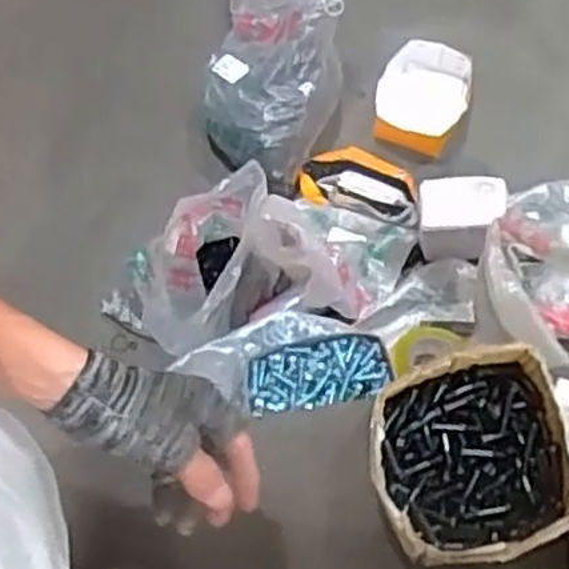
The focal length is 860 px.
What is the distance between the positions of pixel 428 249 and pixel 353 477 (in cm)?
73.7

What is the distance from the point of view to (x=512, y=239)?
103.4cm

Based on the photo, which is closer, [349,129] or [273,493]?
[273,493]

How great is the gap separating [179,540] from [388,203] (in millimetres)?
835

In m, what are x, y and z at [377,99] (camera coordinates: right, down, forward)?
(0.164, -0.325, 1.489)

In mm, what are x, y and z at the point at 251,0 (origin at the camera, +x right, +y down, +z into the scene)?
(-60, -512, 1528)

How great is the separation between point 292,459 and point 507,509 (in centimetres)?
17.7

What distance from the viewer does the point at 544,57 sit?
162.9 centimetres

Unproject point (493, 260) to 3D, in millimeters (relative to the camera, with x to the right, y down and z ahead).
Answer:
(247, -28, 1006)

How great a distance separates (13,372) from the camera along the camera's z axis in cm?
53.0

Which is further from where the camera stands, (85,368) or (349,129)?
(349,129)

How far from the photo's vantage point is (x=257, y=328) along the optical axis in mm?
1124

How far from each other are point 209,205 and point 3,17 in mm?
715

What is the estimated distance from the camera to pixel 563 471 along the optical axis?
2.186 ft

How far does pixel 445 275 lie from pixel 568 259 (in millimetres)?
346

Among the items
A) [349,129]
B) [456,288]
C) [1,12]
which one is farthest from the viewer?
[1,12]

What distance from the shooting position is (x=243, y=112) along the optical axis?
4.618ft

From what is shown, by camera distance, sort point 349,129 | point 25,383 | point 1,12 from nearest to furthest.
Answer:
1. point 25,383
2. point 349,129
3. point 1,12

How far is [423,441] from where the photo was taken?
0.682m

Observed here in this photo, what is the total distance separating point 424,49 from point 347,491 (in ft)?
3.376

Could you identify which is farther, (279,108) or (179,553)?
(279,108)

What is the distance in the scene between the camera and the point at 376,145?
1.500m

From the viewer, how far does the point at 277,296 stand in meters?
1.393
